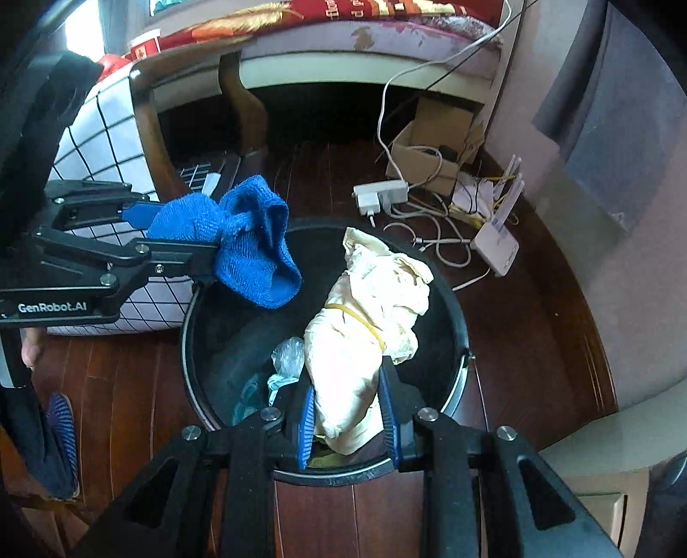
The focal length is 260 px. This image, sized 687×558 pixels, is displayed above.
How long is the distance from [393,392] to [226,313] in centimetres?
21.7

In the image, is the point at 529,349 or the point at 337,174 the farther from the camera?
the point at 337,174

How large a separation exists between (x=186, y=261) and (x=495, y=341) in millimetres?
531

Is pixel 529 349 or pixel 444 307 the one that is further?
pixel 529 349

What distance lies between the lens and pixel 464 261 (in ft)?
1.837

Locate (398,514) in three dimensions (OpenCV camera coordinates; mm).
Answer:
(82, 343, 303)

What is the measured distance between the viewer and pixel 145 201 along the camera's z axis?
11.6cm

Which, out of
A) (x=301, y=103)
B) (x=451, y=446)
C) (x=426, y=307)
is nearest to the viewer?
(x=451, y=446)

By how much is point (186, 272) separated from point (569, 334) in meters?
0.722

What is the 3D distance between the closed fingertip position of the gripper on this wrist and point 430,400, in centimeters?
10.6

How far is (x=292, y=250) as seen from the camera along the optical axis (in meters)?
0.279

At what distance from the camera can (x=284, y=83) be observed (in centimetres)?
54.8

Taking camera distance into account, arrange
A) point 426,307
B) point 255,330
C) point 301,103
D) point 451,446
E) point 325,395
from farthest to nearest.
point 301,103 > point 255,330 > point 426,307 > point 325,395 > point 451,446

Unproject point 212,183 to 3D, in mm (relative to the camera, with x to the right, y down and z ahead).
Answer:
(-334, -283, 556)

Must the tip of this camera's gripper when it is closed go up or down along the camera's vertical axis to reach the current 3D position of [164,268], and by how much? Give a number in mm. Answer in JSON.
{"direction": "up", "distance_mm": 49}

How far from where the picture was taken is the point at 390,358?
11.3cm

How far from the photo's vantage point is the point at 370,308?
4.51 inches

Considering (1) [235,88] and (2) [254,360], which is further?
(1) [235,88]

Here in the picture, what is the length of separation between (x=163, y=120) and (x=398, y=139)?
73.2 cm

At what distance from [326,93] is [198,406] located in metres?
0.866

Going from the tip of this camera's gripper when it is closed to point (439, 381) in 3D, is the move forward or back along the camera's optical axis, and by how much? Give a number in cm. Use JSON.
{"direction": "forward", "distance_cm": 7.7}

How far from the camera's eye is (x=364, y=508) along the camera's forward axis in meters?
0.309

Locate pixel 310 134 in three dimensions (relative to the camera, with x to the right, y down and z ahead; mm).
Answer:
(-126, -566, 792)

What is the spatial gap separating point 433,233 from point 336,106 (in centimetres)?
53.4

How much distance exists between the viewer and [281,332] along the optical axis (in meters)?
0.383

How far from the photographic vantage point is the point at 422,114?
710 mm

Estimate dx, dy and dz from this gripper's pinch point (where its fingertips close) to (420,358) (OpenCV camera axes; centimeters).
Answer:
(7.5, 2.8, 12.8)
